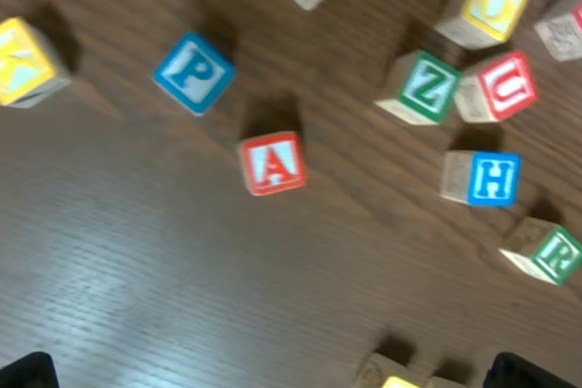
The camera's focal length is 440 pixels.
Treating the image as a 2D array with row 0 at the bottom, is the blue block @ 494,181 in a lower-numbered row than the yellow cube @ 11,56? -> yes
After rotating the image 180 degrees, would the blue block @ 494,181 be shown lower than the yellow cube @ 11,56? -> no
To widen the gap between the blue block @ 494,181 and the blue-faced cube @ 193,75 by moving only the blue block @ 494,181, should it be shoved right or left in the image? -> right
To approach the yellow cube @ 11,56 from the side away from the blue block @ 494,181, do I come in from the left or right, in the camera view? -> left
If the blue-faced cube @ 193,75 were in the middle of the frame, which direction, left or right, would the camera turn to put the yellow cube @ 11,56 there instead? -> left
